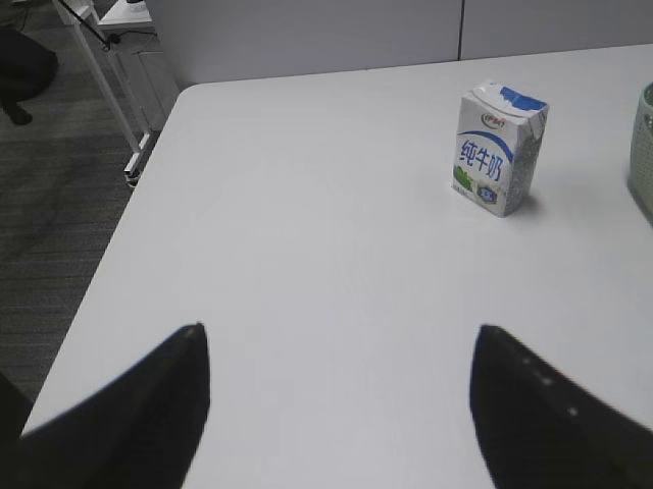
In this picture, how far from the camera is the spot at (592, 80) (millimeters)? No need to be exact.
approx. 668mm

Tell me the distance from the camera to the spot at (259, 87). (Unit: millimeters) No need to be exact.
approx. 740mm

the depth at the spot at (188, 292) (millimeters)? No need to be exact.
approx. 482mm

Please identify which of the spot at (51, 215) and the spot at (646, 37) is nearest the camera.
the spot at (646, 37)

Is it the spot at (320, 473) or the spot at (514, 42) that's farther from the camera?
the spot at (514, 42)

